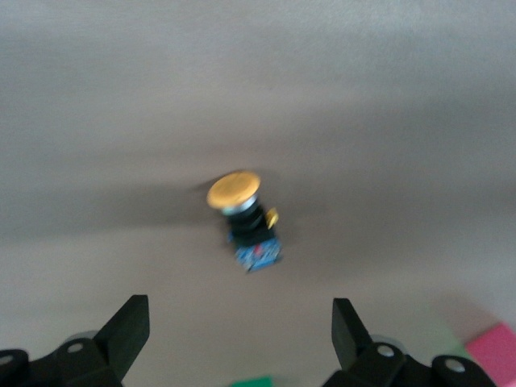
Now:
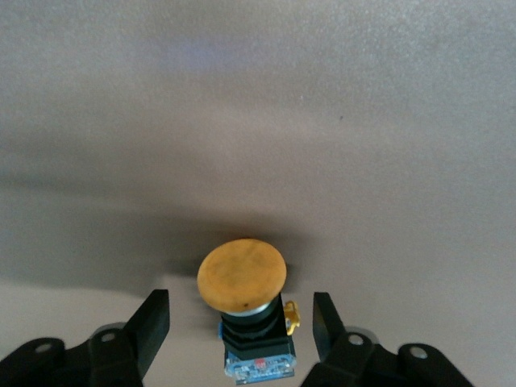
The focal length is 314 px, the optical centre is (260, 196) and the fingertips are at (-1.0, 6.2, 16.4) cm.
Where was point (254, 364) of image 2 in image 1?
[253, 251]
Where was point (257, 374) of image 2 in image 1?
[257, 262]
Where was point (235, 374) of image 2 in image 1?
[243, 264]
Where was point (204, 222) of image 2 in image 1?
[208, 167]
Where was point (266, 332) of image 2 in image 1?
[255, 226]
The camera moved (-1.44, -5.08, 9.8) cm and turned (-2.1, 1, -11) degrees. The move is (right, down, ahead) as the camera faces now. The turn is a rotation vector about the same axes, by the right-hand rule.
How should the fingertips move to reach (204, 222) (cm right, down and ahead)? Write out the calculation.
Same point in image 1: (208, 167)
Lens distortion: small
With the camera's turn undone = (208, 167) rotated by (2.1, -1, 11) degrees = (210, 145)
Disparity in y = 145 - 222 = -77 px
Pixels from centre = 145 - 196 = -51 px
Depth = (focal length · move down - pixels from centre · move ahead) / disparity = (314 · (-5.08) - (-51) · 9.8) / (-77) = (-1595.12 - (-499.8)) / (-77) = -1095.32 / (-77) = 14.2 cm
Right of the camera = (x - centre x) · depth / focal length = (204 - 260) · 14.2 / 314 = -2.5 cm
Down from the camera = (y - centre y) · depth / focal length = (222 - 196) · 14.2 / 314 = 1.2 cm
Offset = (right, down, depth) - fingertips = (-2.5, 1.2, 14.2) - (-1.0, 6.2, 16.4) = (-1.5, -5.0, -2.2) cm
Is that point where the fingertips would close? no
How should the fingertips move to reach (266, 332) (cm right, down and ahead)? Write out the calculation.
Same point in image 1: (255, 226)
Lens distortion: small
With the camera's turn undone = (255, 226) rotated by (2.1, -1, 11) degrees = (245, 212)
Disparity in y = 212 - 332 = -120 px
Pixels from centre = 212 - 196 = 16 px
Depth = (focal length · move down - pixels from centre · move ahead) / disparity = (314 · (-5.08) - 16 · 9.8) / (-120) = (-1595.12 - 156.8) / (-120) = -1751.92 / (-120) = 14.6 cm
Right of the camera = (x - centre x) · depth / focal length = (266 - 260) · 14.6 / 314 = 0.3 cm
Down from the camera = (y - centre y) · depth / focal length = (332 - 196) · 14.6 / 314 = 6.3 cm
Offset = (right, down, depth) - fingertips = (0.3, 6.3, 14.6) - (-1.0, 6.2, 16.4) = (1.3, 0.1, -1.8) cm
Is that point where the fingertips would close? yes
